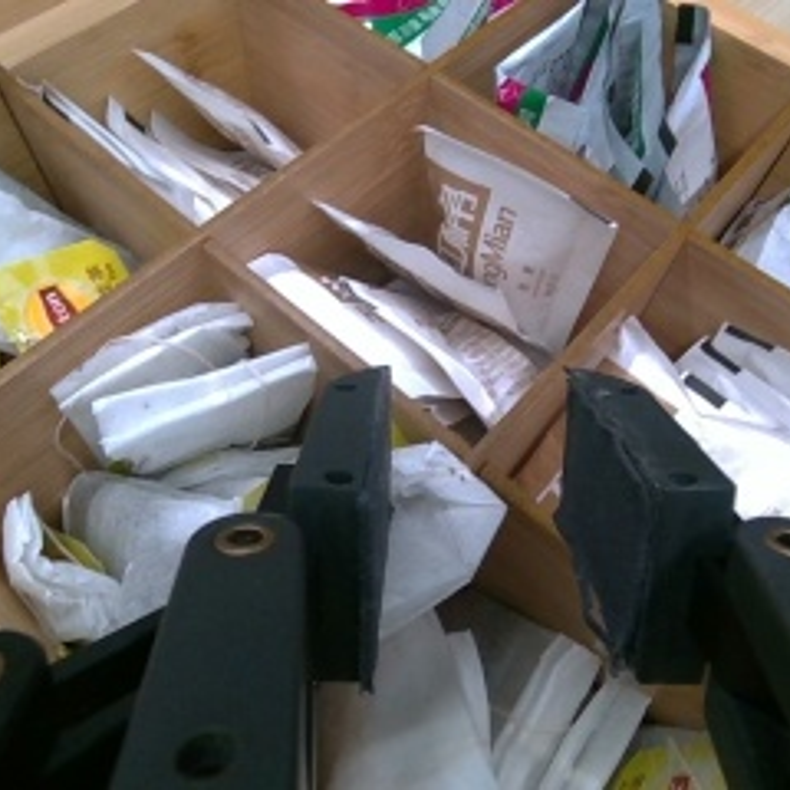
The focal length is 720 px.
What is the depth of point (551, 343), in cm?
18.2
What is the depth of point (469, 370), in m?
0.151
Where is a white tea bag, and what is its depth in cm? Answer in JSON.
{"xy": [172, 419], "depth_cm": 12.7}
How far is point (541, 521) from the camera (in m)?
0.099
